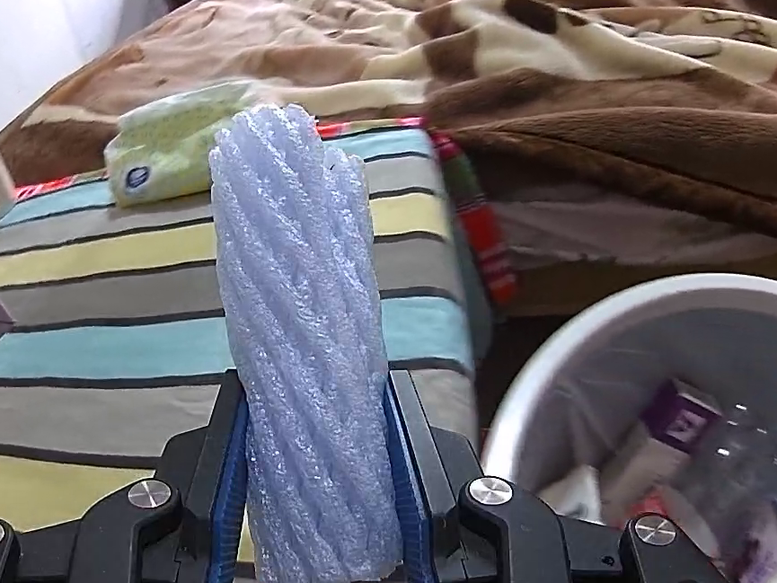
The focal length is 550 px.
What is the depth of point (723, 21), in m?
0.59
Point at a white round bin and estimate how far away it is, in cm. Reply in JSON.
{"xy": [719, 347], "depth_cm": 23.3}
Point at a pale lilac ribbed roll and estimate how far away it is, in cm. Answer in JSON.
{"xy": [289, 201], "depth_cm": 12.0}
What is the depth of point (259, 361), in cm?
10.7
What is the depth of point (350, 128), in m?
0.47
